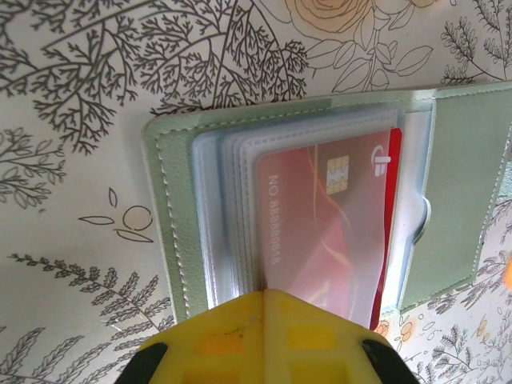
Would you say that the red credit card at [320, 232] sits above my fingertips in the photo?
yes
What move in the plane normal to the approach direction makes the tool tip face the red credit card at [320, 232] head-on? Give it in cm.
1.7 centimetres to the right, 1.9 centimetres up
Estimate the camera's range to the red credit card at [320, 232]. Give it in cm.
9.6 centimetres
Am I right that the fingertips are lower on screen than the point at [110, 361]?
no
